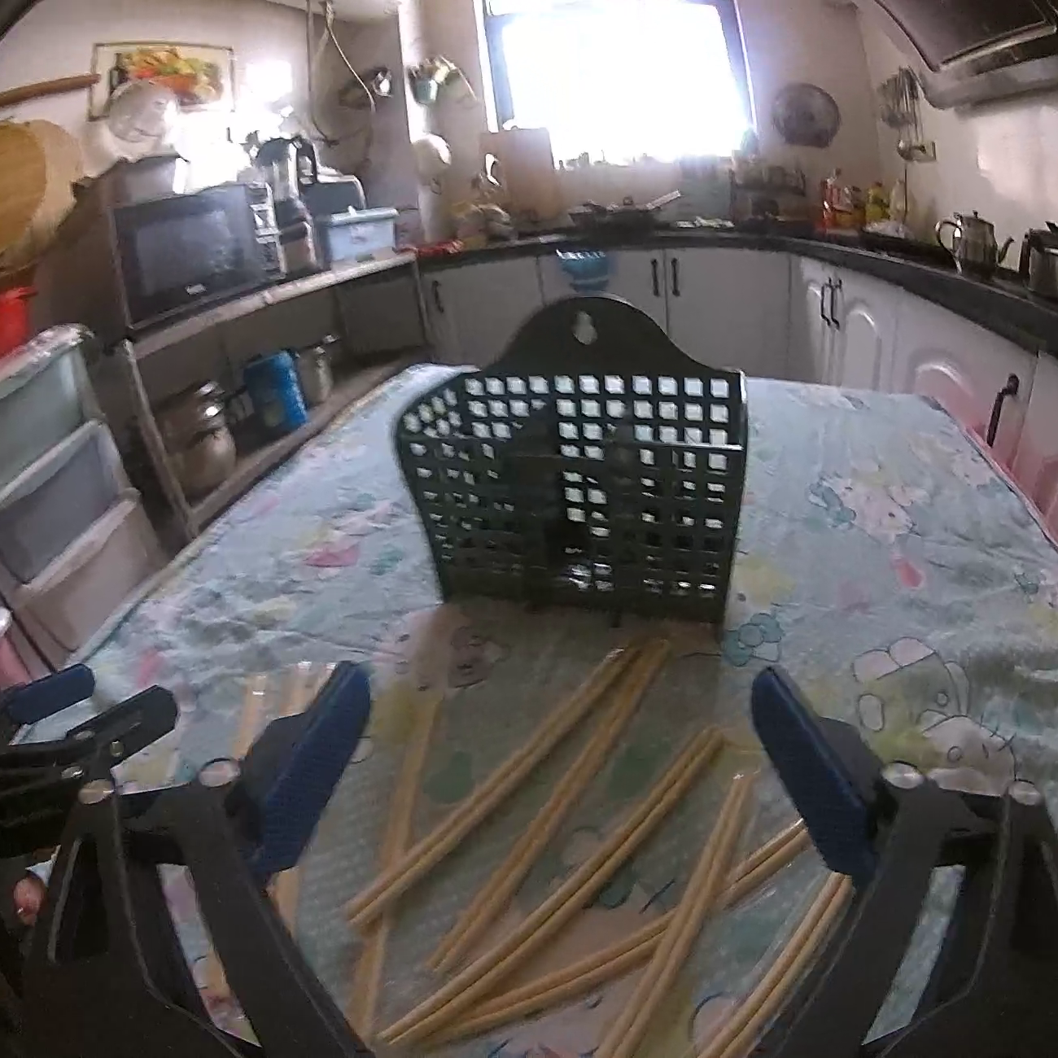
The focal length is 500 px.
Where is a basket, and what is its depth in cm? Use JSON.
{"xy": [576, 472], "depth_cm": 23.9}
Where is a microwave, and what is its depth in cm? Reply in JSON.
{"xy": [197, 247], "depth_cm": 69.3}
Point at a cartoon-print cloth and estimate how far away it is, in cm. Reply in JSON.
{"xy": [902, 582], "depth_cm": 27.1}
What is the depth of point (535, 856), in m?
0.172
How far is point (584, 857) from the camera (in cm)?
17.1
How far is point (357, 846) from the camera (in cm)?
17.7
